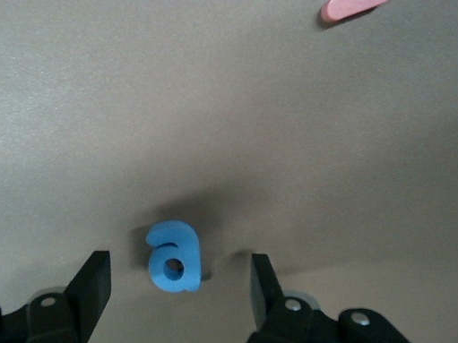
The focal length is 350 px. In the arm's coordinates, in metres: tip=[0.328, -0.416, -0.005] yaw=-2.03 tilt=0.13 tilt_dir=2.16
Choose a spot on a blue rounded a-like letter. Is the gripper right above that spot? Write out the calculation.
Blue rounded a-like letter: pixel (176, 255)
Where the gripper would land: (179, 278)
Gap right in the picture ≈ -0.001 m
Gap up in the picture ≈ 0.014 m
Picture right, in the arm's axes = (cos(yaw), sin(yaw)) = (cos(-2.03), sin(-2.03)) = (-0.443, -0.896)
Picture up, in the arm's axes = (-sin(yaw), cos(yaw)) = (0.896, -0.443)
Move = gap right × picture right + gap up × picture up = -0.001 × (-0.443, -0.896) + 0.014 × (0.896, -0.443) = (0.013, -0.005) m
Target = tip + move = (0.328, -0.416) + (0.013, -0.005) = (0.341, -0.421) m
Distance to move = √(0.013² + (-0.005)²) = 0.014 m
Lined up (within 0.02 m)? 0.014 < 0.02, so yes
